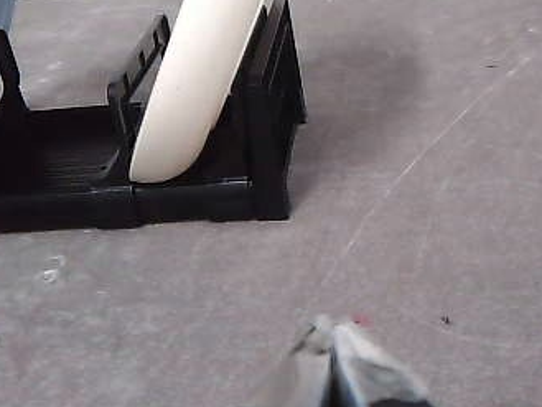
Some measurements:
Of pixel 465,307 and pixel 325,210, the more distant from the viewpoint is pixel 325,210.
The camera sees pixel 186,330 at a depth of 12.7 inches.
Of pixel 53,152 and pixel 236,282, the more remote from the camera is pixel 53,152.
